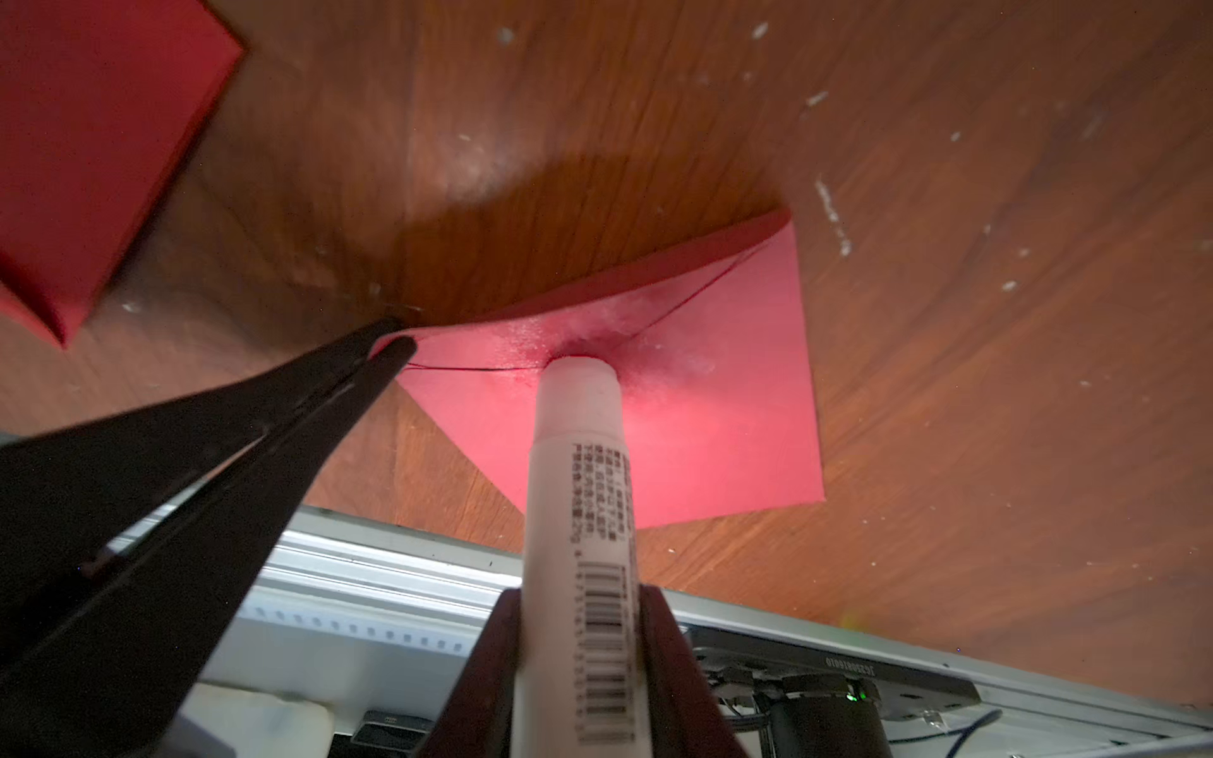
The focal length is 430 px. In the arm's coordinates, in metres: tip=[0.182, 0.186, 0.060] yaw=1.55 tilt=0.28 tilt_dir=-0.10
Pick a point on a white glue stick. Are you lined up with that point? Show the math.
White glue stick: at (579, 685)
Going straight down, the gripper lands at: (593, 426)
Gap right in the picture ≈ -0.001 m
Gap up in the picture ≈ 0.020 m (measured in the arm's xy plane; from this camera angle, the point appears below the landing spot)
Picture right, in the arm's axes = (cos(yaw), sin(yaw)) = (cos(1.55), sin(1.55)) = (0.021, 1.000)
Picture up, in the arm's axes = (-sin(yaw), cos(yaw)) = (-1.000, 0.021)
Move = gap right * picture right + gap up * picture up = -0.001 * (0.021, 1.000) + 0.020 * (-1.000, 0.021) = (-0.020, -0.001) m
New position = tip + move = (0.182, 0.186) + (-0.020, -0.001) = (0.162, 0.185) m
Distance to move = sqrt((-0.020)^2 + (-0.001)^2) = 0.02002 m
Lined up (within 0.02 m)? 0.02002 >= 0.02, so no
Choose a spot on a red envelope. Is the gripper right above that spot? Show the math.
Red envelope: at (692, 317)
Going straight down, the gripper lands at: (593, 426)
Gap right in the picture ≈ 0.024 m
Gap up in the picture ≈ 0.041 m
Picture right, in the arm's axes = (cos(yaw), sin(yaw)) = (cos(1.55), sin(1.55)) = (0.021, 1.000)
Picture up, in the arm's axes = (-sin(yaw), cos(yaw)) = (-1.000, 0.021)
Move = gap right * picture right + gap up * picture up = 0.024 * (0.021, 1.000) + 0.041 * (-1.000, 0.021) = (-0.040, 0.025) m
New position = tip + move = (0.182, 0.186) + (-0.040, 0.025) = (0.142, 0.211) m
Distance to move = sqrt((-0.040)^2 + 0.025^2) = 0.047 m
Lined up (within 0.02 m)? 0.047 >= 0.02, so no
